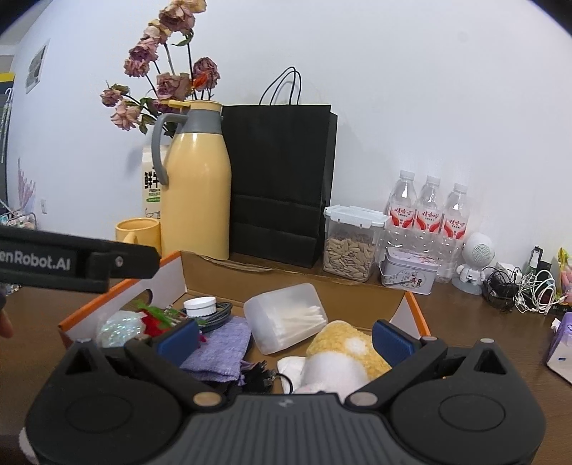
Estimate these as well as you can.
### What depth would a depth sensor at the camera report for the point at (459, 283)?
It's about 515 millimetres away.

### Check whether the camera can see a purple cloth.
Yes

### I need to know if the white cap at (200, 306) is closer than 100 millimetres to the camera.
No

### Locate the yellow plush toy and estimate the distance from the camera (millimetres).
(343, 352), 205 millimetres

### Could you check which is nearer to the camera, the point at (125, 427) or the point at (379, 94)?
The point at (125, 427) sits closer.

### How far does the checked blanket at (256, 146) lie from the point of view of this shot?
I don't see the checked blanket anywhere in the frame.

